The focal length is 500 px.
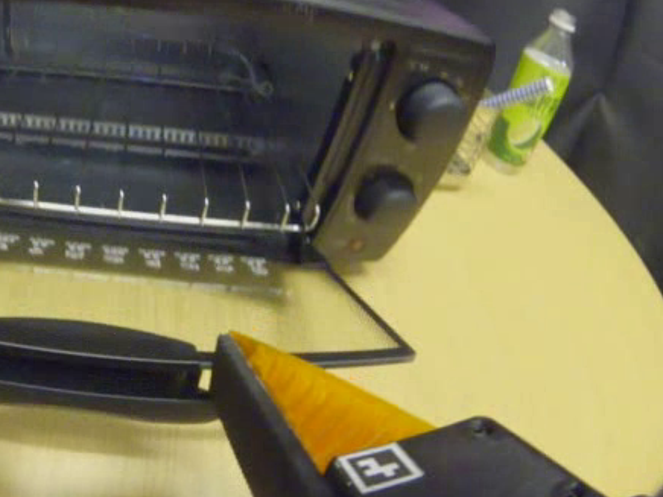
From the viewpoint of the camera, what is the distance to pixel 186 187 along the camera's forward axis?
30.5 centimetres

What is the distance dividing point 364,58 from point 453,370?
0.21m

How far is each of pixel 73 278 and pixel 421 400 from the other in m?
0.22

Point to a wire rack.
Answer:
(98, 202)

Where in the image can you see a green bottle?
(531, 96)

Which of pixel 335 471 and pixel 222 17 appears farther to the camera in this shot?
pixel 222 17

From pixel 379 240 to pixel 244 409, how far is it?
19.7 centimetres

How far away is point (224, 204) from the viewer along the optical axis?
30.6 cm

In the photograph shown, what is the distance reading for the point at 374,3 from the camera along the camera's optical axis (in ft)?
0.68

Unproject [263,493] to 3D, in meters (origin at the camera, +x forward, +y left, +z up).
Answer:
(0.108, 0.008, -0.067)

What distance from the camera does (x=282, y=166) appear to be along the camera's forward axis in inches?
12.43

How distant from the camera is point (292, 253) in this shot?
309mm

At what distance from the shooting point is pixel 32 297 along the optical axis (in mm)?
232

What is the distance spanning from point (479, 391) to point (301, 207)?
17.7cm

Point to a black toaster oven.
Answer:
[158,88]

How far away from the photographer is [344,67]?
230 mm

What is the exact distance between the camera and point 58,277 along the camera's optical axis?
0.25 m

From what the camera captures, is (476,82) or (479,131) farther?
(479,131)

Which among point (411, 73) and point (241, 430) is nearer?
point (241, 430)

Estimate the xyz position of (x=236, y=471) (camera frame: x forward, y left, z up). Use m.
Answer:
(0.211, 0.031, -0.120)
